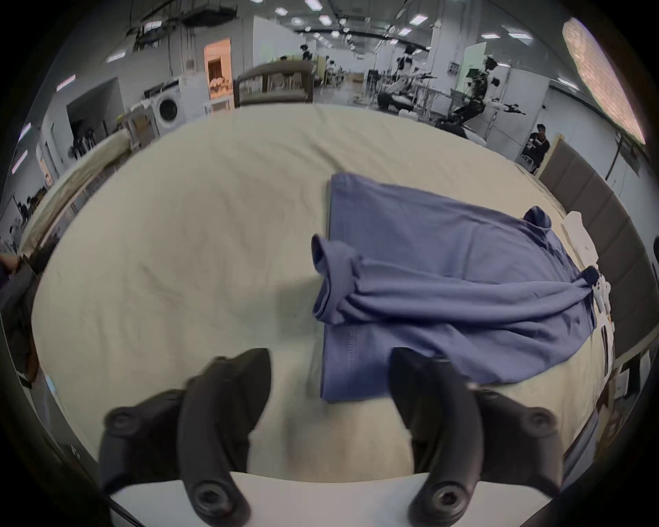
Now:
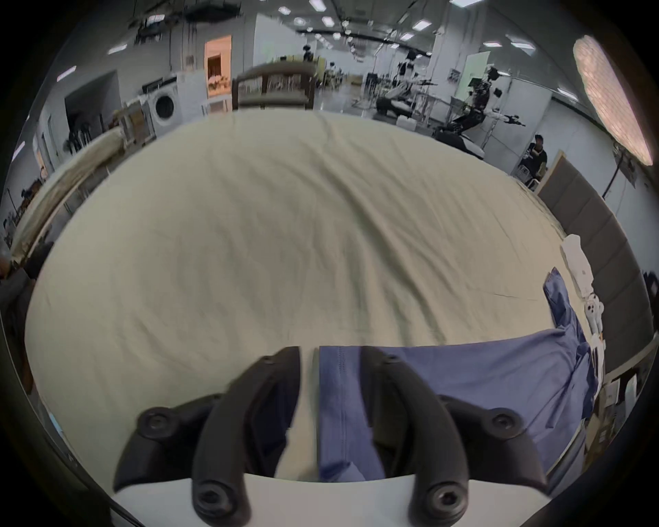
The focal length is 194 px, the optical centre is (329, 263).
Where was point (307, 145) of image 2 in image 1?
[302, 130]
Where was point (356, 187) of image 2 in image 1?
[344, 158]
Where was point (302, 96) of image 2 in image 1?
[302, 93]
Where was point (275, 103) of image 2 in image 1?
[276, 100]
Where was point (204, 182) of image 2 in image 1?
[208, 163]
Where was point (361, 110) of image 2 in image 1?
[363, 106]
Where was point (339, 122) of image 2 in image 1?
[333, 111]
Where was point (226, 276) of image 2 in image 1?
[222, 225]
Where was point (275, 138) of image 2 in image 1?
[273, 126]
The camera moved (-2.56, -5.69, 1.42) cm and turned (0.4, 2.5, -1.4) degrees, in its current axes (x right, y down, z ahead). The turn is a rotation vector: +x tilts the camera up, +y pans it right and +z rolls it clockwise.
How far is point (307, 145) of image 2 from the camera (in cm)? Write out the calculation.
In image 1: (302, 130)
Lens distortion: too large to triangulate
Estimated depth ≈ 37.3 cm
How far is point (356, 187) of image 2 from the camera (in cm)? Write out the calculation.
In image 1: (344, 158)
Lens distortion: too large to triangulate
Estimated depth ≈ 28.9 cm
